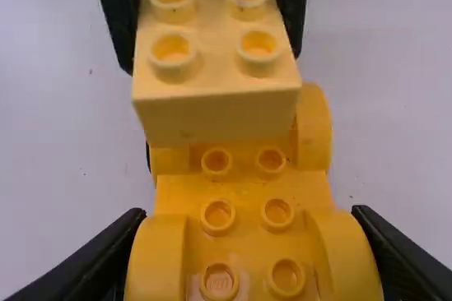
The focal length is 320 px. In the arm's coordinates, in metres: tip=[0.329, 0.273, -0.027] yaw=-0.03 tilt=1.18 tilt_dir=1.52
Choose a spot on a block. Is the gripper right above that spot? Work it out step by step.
Block: pixel (217, 79)
Where the gripper would land: (252, 225)
Gap right in the picture ≈ -0.008 m
Gap up in the picture ≈ 0.008 m
Picture right, in the arm's axes = (cos(yaw), sin(yaw)) = (cos(-0.03), sin(-0.03)) = (1.000, -0.030)
Picture up, in the arm's axes = (-sin(yaw), cos(yaw)) = (0.030, 1.000)
Move = gap right × picture right + gap up × picture up = -0.008 × (1.000, -0.030) + 0.008 × (0.030, 1.000) = (-0.008, 0.008) m
New position = tip + move = (0.329, 0.273) + (-0.008, 0.008) = (0.321, 0.281) m
Length of the move = √((-0.008)² + 0.008²) = 0.011 m
Lined up (within 0.02 m)? 0.011 < 0.02, so yes
